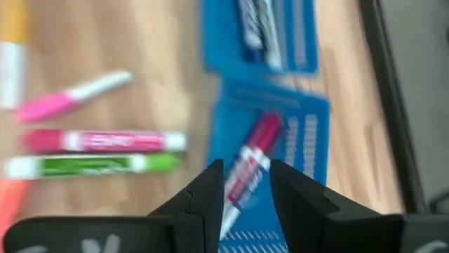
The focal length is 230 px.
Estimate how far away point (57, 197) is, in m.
0.182
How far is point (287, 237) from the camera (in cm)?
8.5
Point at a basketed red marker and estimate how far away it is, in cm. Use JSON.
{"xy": [249, 165], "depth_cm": 23.1}
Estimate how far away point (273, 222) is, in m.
0.248
